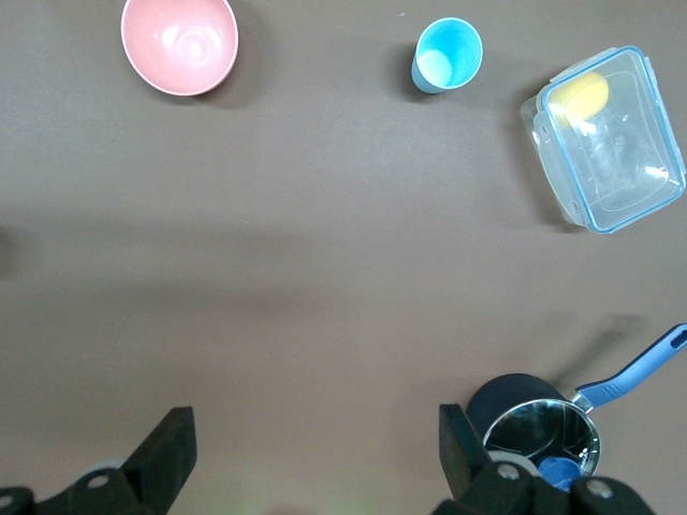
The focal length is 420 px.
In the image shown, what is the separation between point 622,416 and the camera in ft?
2.16

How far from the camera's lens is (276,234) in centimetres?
58.4

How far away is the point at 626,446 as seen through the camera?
66.9 centimetres

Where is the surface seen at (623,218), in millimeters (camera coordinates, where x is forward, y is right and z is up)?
(533, 359, 53)

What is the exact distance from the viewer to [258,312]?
605 millimetres

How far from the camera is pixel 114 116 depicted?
1.789ft

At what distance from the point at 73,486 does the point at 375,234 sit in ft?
1.67

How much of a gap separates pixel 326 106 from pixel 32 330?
1.744 ft

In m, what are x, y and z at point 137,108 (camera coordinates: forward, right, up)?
(0.545, -0.275, 0.199)

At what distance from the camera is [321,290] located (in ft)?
1.98

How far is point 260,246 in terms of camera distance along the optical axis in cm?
58.7

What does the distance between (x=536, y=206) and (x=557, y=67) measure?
18.8 cm

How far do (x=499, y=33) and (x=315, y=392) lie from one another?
568 millimetres

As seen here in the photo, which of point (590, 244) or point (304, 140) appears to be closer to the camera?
point (304, 140)

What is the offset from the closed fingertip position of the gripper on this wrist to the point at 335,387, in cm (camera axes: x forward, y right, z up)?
(47.0, -0.5, -13.7)

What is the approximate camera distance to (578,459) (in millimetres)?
594

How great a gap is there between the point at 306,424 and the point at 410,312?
239 millimetres

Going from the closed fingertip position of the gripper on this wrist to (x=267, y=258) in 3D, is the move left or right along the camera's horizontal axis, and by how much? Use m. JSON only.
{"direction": "left", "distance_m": 0.100}

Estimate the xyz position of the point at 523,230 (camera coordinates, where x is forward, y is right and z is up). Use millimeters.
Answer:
(597, 255, 42)

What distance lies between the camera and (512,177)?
1.909 feet

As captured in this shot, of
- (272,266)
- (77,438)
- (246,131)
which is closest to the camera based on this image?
(246,131)

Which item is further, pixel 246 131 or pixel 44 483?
pixel 44 483

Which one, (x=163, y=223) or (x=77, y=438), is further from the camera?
(x=77, y=438)

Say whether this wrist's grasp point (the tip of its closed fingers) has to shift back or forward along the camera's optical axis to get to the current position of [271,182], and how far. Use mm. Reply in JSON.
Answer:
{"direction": "forward", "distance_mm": 406}

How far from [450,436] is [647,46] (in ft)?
2.16

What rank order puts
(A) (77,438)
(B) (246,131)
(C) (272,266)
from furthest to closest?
(A) (77,438) → (C) (272,266) → (B) (246,131)

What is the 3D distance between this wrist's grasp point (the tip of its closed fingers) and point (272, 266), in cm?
44.2
